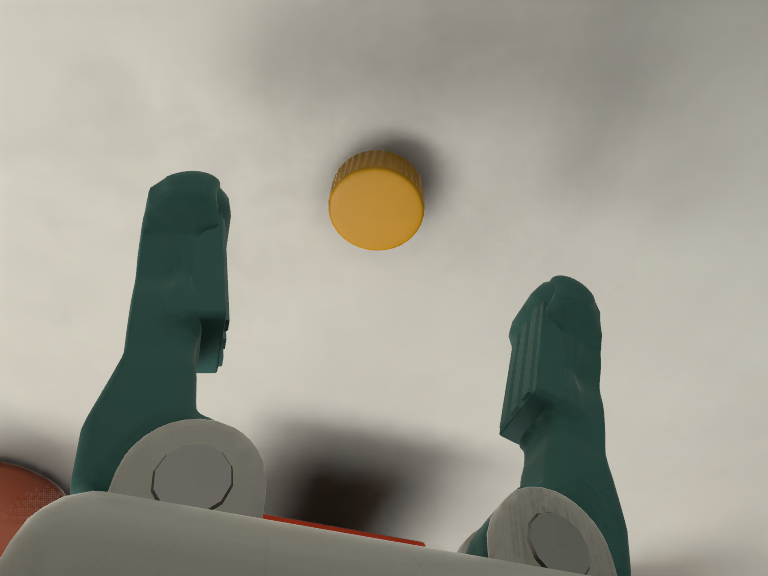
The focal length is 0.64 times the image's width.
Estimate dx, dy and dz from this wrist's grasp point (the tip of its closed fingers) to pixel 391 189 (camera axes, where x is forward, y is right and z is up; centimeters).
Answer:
(1.7, 0.2, 2.1)

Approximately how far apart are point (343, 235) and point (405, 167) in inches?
1.07

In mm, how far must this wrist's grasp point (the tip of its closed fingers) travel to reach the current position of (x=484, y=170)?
48

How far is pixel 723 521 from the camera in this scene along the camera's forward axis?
274 millimetres

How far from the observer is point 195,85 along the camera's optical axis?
0.135 m

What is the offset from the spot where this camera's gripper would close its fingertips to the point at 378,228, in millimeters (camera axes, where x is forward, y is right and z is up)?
(25, -1, 11)

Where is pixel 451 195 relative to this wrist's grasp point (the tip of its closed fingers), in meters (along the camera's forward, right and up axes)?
(0.031, 0.021, 0.022)

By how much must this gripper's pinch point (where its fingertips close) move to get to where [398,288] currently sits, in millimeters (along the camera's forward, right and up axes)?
(55, 5, -7)

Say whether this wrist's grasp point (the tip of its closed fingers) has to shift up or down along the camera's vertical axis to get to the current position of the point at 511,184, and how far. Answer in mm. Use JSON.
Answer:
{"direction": "up", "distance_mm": 25}

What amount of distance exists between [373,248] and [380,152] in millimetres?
28

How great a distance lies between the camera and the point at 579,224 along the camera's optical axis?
0.521ft

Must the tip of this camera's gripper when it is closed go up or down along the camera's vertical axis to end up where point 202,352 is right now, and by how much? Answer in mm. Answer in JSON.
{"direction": "down", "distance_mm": 18}

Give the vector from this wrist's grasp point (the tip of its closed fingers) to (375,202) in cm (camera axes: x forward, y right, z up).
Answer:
(2.0, -0.2, 1.8)

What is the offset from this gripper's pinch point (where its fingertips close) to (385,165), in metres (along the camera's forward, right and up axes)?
(0.015, 0.001, 0.027)

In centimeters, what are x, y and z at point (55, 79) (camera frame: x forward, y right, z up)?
(13.5, -8.8, 5.6)

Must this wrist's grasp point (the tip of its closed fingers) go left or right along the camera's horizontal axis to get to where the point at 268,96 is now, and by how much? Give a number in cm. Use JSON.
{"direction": "left", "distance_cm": 3.1}

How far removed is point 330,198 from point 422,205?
0.026m

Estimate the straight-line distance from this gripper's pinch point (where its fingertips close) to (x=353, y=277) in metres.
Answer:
0.053

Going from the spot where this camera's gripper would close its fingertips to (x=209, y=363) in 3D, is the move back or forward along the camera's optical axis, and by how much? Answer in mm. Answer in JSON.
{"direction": "back", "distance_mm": 32}

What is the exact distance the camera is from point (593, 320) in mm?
114
